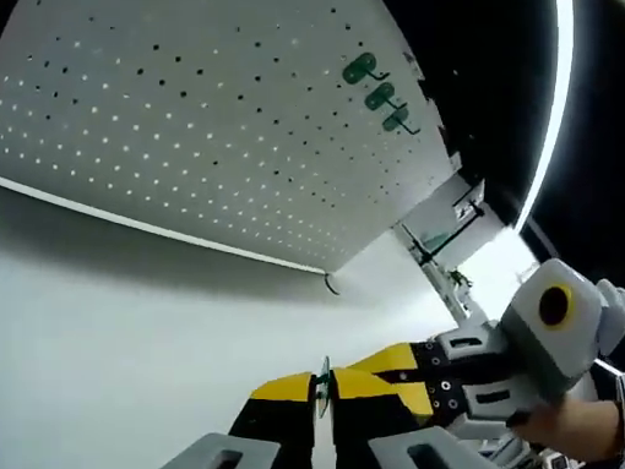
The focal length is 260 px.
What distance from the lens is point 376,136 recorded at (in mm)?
338

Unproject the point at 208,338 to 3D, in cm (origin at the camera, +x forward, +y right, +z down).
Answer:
(26.4, -12.0, 11.7)

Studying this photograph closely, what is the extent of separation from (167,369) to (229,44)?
30.9 centimetres

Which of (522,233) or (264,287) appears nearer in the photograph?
(264,287)

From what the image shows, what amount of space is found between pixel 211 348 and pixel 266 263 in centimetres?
21.5

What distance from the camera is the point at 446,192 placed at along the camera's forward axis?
4.866 metres

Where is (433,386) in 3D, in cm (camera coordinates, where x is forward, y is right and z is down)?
(10.4, 6.1, 7.6)

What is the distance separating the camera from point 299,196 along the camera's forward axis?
1.223ft

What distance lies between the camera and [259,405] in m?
0.074

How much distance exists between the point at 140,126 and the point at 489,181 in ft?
18.305

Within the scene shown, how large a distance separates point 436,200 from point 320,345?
520.6cm

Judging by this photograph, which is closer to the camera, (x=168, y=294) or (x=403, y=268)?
(x=168, y=294)

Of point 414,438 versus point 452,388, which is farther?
point 452,388

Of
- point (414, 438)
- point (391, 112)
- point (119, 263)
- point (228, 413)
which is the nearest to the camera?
point (414, 438)

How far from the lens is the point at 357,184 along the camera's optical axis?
40.3 cm

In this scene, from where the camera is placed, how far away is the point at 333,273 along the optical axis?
638mm

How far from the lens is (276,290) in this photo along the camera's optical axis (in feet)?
1.385

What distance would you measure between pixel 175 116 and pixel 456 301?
347.8 cm

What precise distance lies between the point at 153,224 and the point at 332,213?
0.280 meters

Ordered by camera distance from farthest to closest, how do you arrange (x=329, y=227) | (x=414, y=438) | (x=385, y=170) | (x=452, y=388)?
(x=329, y=227), (x=385, y=170), (x=452, y=388), (x=414, y=438)

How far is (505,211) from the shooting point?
447.0 cm

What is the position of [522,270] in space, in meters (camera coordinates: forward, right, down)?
(4.028, 4.334, 0.658)

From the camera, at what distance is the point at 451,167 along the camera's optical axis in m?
0.473
